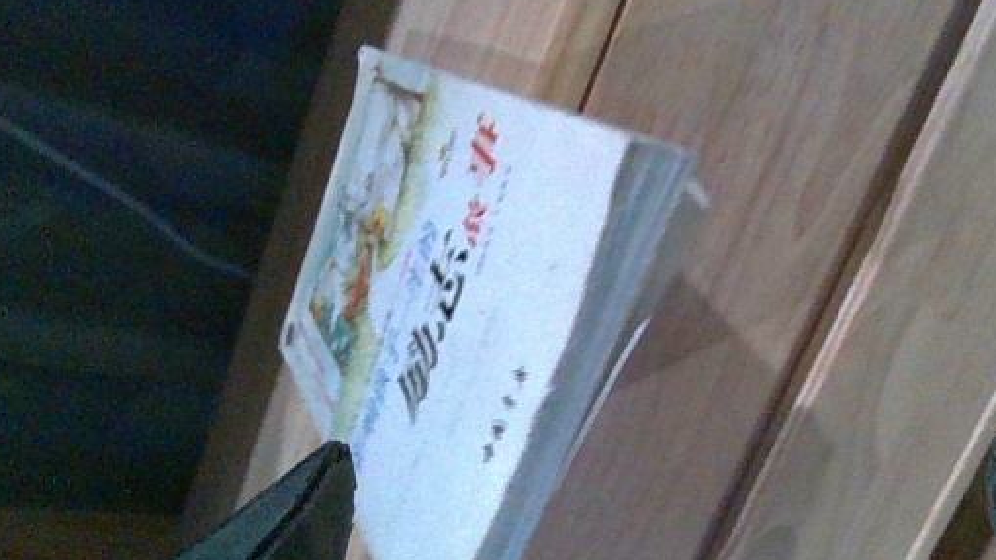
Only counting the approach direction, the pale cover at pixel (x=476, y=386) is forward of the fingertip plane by 3.2 inches.
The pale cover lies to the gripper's left.
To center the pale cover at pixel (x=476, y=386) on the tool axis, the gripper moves 1.6 inches to the left and 1.8 inches down.
